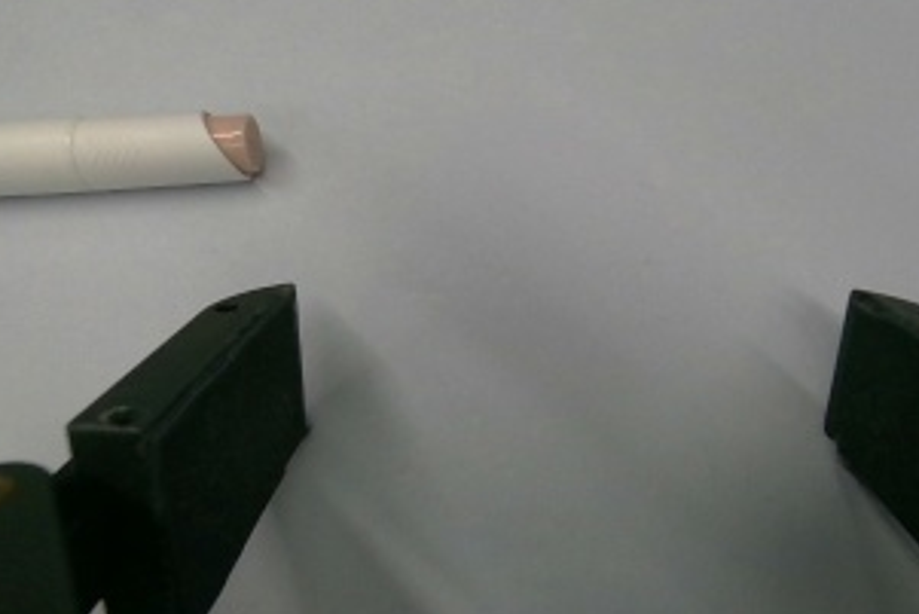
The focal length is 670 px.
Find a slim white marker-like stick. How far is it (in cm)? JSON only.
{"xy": [74, 157], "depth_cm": 11.1}
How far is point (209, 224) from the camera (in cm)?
11.7
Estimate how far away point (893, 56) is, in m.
0.138
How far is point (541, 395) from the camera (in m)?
0.103
